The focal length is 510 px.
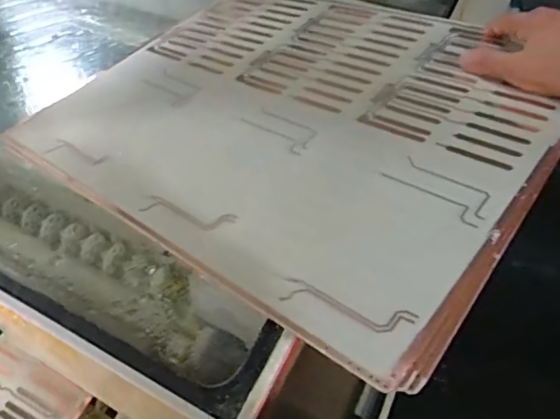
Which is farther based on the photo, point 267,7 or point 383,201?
point 267,7

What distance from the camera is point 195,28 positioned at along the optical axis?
2.230 ft

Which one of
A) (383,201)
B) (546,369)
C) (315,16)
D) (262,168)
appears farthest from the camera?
(546,369)

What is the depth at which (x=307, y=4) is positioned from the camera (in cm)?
69.0

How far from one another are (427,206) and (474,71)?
0.650 ft

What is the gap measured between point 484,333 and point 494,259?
958mm

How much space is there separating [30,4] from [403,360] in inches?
29.01

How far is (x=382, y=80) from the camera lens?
54.8 centimetres

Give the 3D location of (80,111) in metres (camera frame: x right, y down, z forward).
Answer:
(-0.236, -0.116, 0.564)

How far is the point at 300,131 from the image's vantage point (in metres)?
0.50

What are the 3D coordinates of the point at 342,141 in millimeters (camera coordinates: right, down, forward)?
(55, -64, 485)

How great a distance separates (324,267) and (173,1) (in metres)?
0.65

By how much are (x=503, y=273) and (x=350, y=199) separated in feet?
2.47

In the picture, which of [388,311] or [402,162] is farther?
[402,162]

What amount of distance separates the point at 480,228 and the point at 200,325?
31.6 cm

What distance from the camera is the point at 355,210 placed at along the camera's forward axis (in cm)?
42.2

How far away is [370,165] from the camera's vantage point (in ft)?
1.50

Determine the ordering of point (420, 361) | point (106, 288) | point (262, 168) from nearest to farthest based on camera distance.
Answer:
1. point (420, 361)
2. point (262, 168)
3. point (106, 288)

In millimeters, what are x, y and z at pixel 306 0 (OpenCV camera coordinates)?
(33, -289, 707)

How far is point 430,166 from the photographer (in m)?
0.46

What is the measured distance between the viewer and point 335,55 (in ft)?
1.96

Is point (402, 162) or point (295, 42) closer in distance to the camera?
point (402, 162)

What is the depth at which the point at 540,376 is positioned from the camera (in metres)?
1.22
